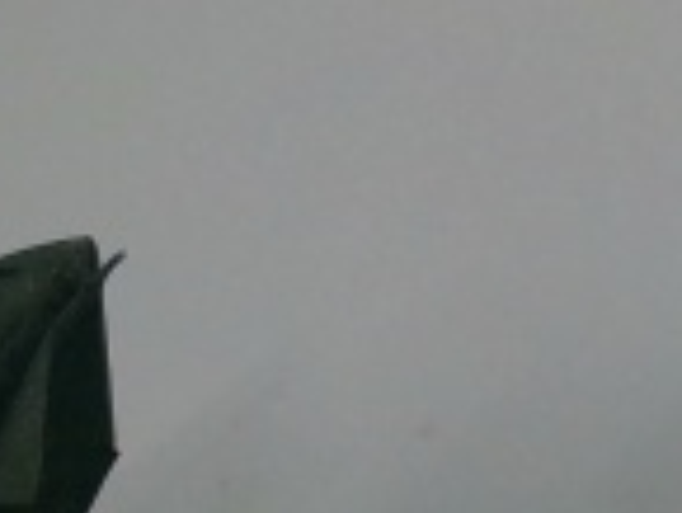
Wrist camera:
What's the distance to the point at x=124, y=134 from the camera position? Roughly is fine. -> About 22 centimeters from the camera.
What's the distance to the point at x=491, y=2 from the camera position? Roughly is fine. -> About 24 centimeters from the camera.
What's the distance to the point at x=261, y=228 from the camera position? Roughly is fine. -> About 20 centimeters from the camera.
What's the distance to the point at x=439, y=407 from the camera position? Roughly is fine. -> About 17 centimeters from the camera.
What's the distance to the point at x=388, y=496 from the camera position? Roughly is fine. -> About 16 centimeters from the camera.
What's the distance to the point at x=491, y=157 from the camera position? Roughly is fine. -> About 20 centimeters from the camera.
